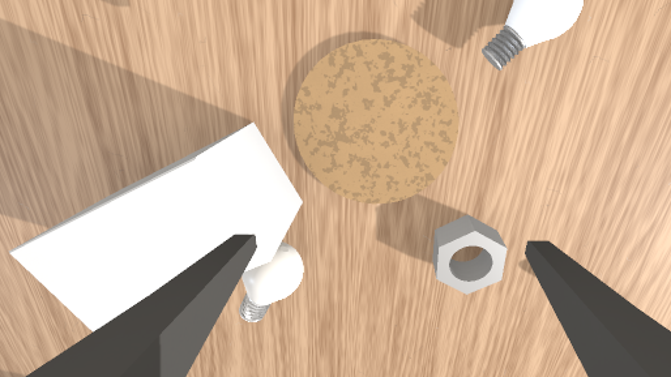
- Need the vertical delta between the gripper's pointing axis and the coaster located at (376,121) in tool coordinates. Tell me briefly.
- It's 0.02 metres up.
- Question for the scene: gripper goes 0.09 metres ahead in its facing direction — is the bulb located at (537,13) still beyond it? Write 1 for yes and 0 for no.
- 0
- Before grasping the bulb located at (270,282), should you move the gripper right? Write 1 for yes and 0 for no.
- 0
